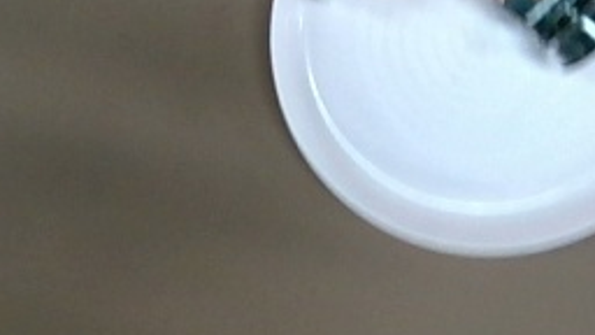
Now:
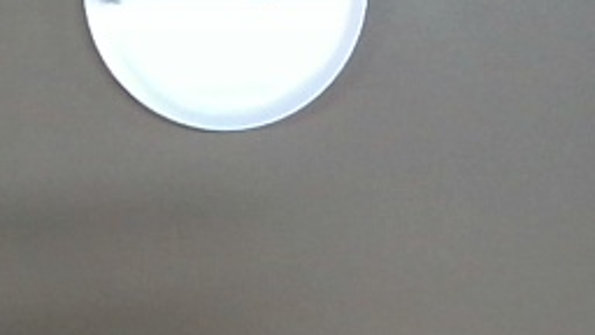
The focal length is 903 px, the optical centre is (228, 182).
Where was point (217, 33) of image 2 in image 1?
[454, 95]
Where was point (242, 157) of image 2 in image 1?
[423, 278]
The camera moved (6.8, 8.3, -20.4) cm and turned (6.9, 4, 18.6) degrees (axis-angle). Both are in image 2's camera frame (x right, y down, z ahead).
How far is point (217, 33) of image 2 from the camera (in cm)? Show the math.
Match in image 1: (454, 95)
Lens distortion: small
Without the rotation = (454, 95) rotated by (-6.9, -4, -18.6) degrees = (366, 147)
Parallax in x = 366 - 217 = 149 px
Pixels from centre = 366 - 228 = 138 px
Depth = (focal length * move right - pixels from centre * move ahead) / parallax = (903 * 6.8 - 138 * (-20.4)) / 149 = (6140.4 - (-2815.2)) / 149 = 8955.6 / 149 = 60.1 cm
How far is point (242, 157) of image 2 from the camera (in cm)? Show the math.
Match in image 1: (423, 278)
Lens distortion: small
Without the rotation = (423, 278) rotated by (-6.9, -4, -18.6) degrees = (399, 328)
Parallax in y = 328 - 157 = 171 px
Pixels from centre = 328 - 182 = 146 px
Depth = (focal length * move down - pixels from centre * move ahead) / parallax = (903 * 8.3 - 146 * (-20.4)) / 171 = (7494.9 - (-2978.4)) / 171 = 10473.3 / 171 = 61.2 cm
